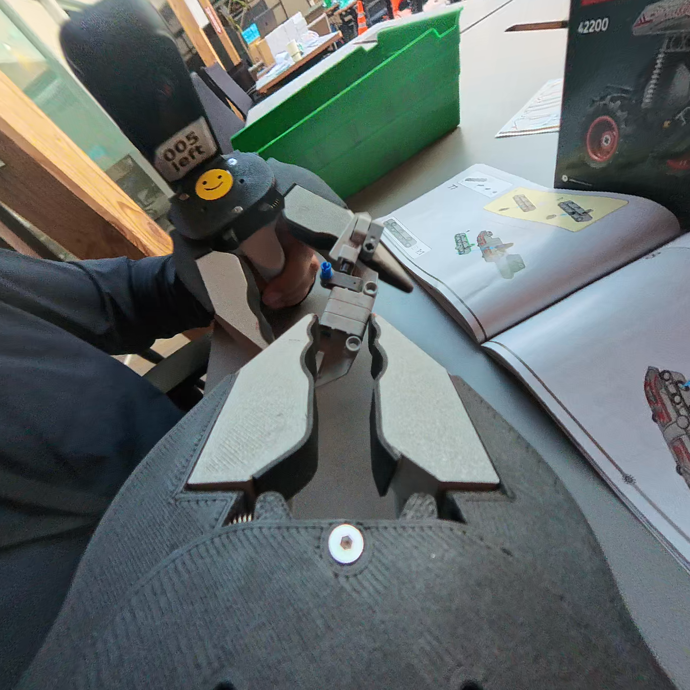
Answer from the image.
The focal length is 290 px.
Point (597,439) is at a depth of 5 in.
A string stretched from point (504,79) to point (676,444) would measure 20 in.
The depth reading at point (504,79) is 16 in.
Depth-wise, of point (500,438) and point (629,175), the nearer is point (500,438).
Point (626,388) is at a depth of 5 in.
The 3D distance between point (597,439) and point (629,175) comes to 7 in.
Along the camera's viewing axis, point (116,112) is 5 in out.
